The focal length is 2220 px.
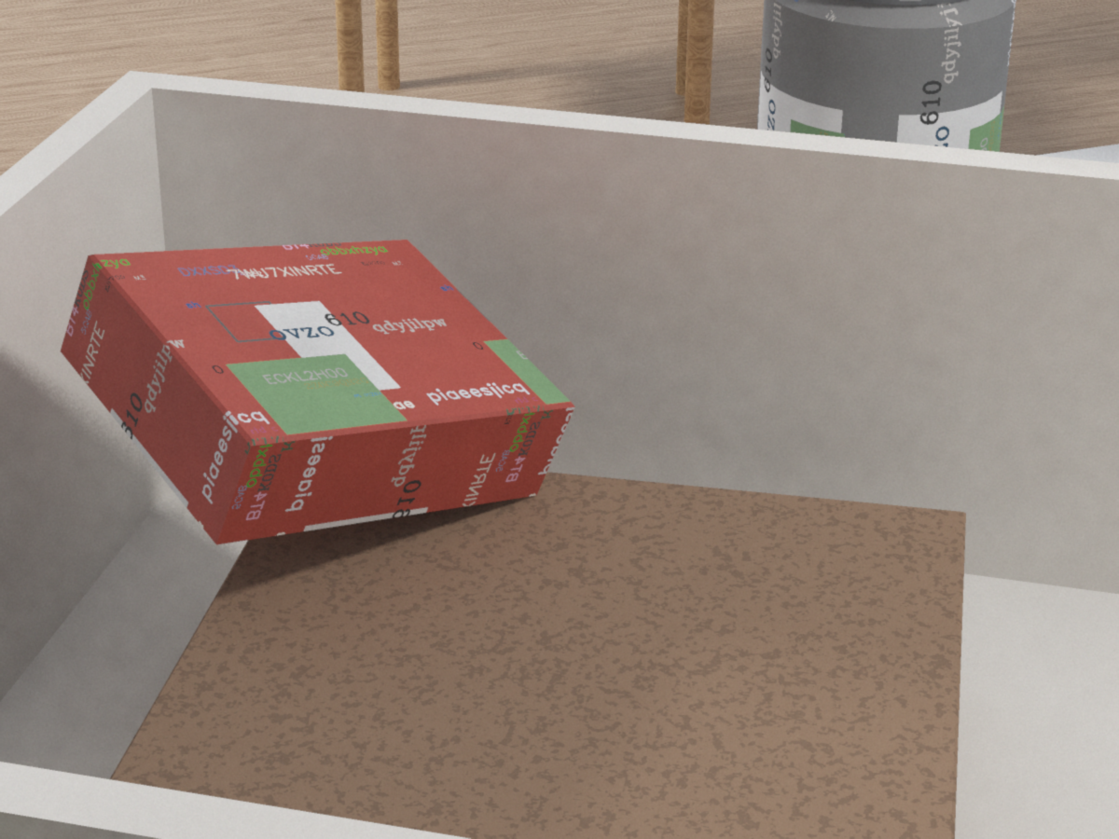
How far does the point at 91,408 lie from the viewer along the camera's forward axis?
0.577 m

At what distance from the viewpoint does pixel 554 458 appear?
614 mm

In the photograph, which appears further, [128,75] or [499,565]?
[128,75]

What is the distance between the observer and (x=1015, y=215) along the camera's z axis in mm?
549

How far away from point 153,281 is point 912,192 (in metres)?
0.189

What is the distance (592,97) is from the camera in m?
2.812

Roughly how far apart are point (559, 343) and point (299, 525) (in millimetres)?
132

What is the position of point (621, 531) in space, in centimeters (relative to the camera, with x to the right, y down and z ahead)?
(1.4, 2.6, 52.0)

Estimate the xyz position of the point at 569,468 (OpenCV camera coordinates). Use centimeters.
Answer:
(0.3, 1.4, 61.4)

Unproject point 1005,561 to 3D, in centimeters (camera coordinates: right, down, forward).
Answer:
(11.9, 3.8, 59.5)

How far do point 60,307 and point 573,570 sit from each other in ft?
0.487

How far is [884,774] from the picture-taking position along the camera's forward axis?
0.440m

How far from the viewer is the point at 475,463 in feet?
1.675

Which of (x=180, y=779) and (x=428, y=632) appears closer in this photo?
(x=180, y=779)

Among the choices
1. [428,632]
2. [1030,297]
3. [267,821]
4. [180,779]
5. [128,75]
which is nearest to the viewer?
[267,821]

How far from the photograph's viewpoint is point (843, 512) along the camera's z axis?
0.529 meters

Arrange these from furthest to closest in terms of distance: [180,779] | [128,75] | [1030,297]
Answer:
1. [128,75]
2. [1030,297]
3. [180,779]

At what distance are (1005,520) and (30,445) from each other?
9.95 inches

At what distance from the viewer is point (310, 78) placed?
9.398 ft

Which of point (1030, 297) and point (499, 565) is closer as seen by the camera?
point (499, 565)

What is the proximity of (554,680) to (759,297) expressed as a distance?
149 millimetres

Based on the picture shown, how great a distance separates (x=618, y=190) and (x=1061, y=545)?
5.93 inches

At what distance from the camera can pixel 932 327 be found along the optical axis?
568mm
